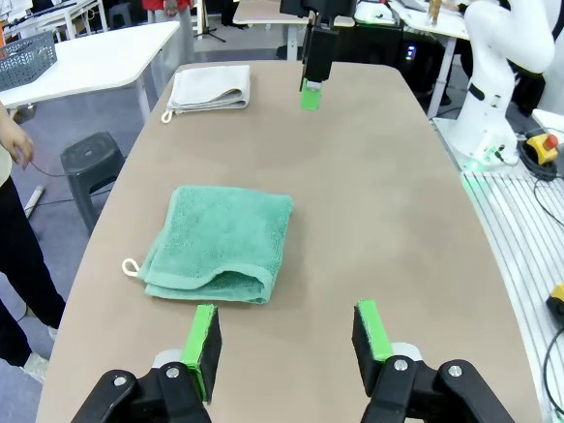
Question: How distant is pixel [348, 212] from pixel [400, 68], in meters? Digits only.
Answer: 2.492

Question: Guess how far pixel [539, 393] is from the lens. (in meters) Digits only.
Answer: 0.420

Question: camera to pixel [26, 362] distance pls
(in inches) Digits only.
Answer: 37.3

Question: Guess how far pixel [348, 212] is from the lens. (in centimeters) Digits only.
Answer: 50.8

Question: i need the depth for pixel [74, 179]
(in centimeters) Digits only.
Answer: 132.0

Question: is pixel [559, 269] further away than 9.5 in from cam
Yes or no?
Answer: Yes

